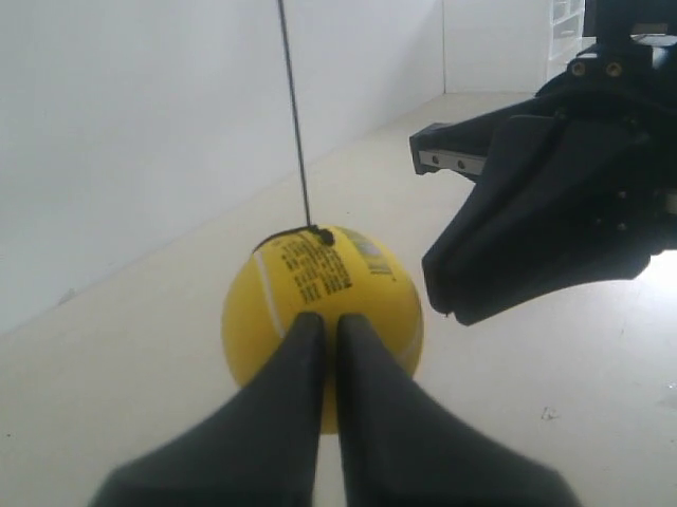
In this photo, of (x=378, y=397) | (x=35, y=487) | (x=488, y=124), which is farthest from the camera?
(x=35, y=487)

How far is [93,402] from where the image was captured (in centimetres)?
42.1

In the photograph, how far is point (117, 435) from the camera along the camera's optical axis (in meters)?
0.385

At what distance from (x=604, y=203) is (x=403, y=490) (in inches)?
5.95

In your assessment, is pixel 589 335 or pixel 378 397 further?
pixel 589 335

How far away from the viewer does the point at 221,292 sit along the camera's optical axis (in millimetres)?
548

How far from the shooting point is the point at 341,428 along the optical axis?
10.1 centimetres

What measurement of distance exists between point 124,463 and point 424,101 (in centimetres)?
95.5

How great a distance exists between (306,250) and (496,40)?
108.2 centimetres

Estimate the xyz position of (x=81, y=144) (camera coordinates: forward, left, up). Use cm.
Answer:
(55.2, 26.7, 9.0)

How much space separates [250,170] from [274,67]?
152mm

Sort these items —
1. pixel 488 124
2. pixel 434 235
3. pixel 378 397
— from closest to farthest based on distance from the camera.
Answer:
1. pixel 378 397
2. pixel 488 124
3. pixel 434 235

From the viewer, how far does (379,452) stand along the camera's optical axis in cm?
6.2

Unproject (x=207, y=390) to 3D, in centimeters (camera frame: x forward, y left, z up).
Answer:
(41.4, 10.2, -12.7)

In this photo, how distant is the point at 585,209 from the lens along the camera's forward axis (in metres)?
0.173

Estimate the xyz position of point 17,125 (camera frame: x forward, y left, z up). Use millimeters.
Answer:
(498, 302, 99)

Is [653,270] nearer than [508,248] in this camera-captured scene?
No

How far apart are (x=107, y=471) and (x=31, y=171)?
310 millimetres

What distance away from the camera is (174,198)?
26.05 inches

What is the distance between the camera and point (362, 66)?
3.034 ft

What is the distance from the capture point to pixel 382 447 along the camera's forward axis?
6.3cm

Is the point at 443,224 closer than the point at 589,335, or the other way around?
the point at 589,335

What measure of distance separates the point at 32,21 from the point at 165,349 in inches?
12.90
